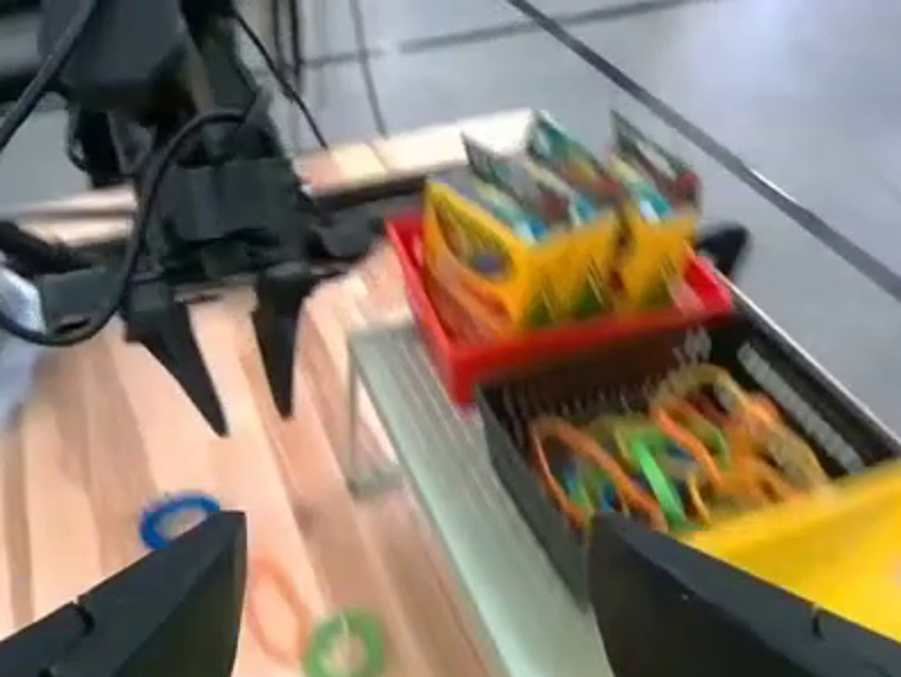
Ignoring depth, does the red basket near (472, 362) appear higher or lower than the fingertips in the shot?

higher

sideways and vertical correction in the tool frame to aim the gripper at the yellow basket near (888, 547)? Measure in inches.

right 8.6 / down 4.2

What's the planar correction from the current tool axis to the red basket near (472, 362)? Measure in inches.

right 1.8 / down 1.8

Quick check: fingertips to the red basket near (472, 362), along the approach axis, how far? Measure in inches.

9.7

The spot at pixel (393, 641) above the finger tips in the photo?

no

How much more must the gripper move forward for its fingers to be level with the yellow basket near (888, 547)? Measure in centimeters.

17.9

